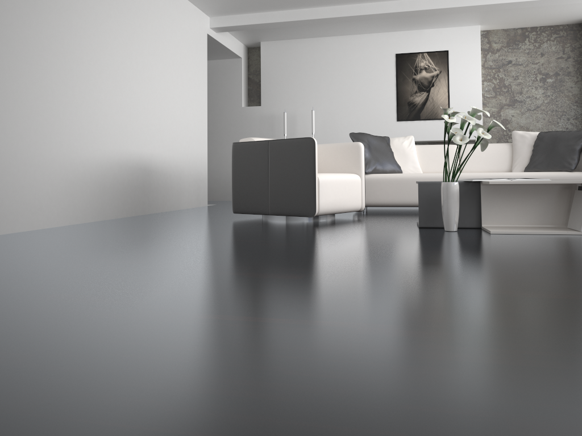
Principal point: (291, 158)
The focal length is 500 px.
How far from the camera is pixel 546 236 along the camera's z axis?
112 inches

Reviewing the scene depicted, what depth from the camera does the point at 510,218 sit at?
10.7ft

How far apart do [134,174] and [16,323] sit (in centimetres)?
367

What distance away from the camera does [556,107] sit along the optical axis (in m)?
7.11

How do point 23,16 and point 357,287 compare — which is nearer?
point 357,287

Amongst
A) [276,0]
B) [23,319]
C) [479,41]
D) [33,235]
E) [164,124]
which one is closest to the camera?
[23,319]

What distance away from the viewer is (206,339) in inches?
42.2

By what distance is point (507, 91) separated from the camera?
7.26 meters

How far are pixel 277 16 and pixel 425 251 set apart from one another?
15.6 feet

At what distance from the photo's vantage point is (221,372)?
892mm

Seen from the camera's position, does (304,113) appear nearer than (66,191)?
No

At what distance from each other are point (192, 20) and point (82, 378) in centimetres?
574

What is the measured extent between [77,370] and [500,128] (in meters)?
7.28

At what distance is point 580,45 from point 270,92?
14.8ft

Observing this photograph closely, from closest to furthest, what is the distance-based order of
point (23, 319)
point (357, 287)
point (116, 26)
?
1. point (23, 319)
2. point (357, 287)
3. point (116, 26)

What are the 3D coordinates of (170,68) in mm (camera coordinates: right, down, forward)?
(-1333, -995, 5549)

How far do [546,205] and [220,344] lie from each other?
281cm

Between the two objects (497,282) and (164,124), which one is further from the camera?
(164,124)

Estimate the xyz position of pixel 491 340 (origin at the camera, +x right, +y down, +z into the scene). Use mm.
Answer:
(422, 383, 1050)

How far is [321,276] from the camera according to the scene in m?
1.76

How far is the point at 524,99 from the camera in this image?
23.6ft

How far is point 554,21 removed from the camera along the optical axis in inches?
275

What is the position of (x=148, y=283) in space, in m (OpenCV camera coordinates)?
(-0.47, 0.42, 1.66)
